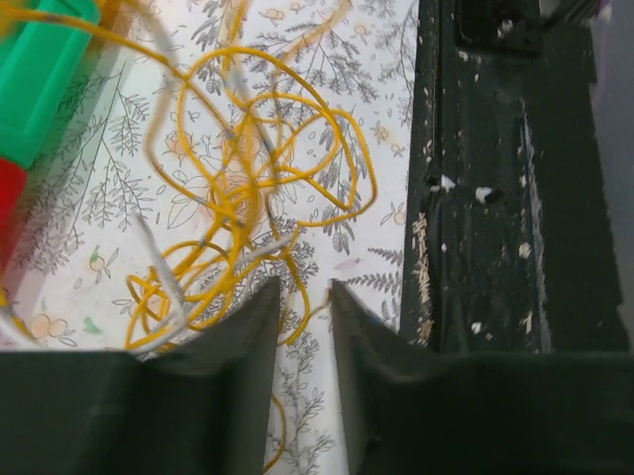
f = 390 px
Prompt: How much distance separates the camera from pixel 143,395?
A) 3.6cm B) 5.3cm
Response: A

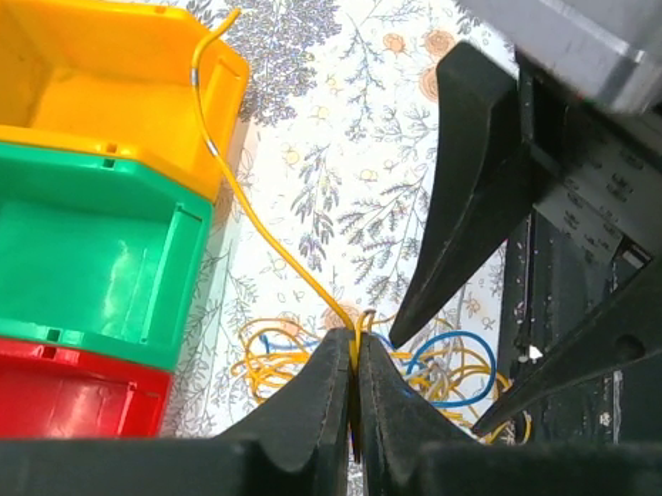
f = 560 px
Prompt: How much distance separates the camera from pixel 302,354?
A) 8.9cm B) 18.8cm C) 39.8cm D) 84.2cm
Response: C

